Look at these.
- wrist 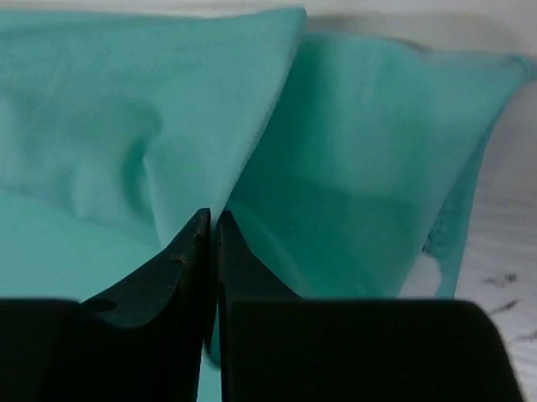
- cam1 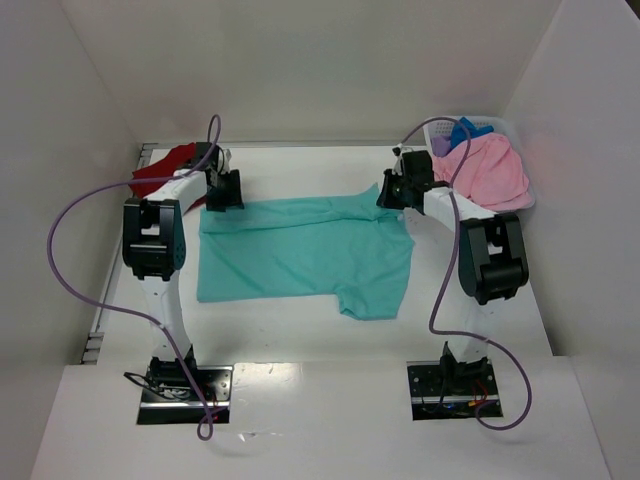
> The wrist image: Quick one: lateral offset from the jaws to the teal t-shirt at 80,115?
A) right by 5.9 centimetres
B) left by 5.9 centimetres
B
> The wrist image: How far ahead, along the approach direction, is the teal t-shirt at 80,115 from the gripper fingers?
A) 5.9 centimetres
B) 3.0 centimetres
A
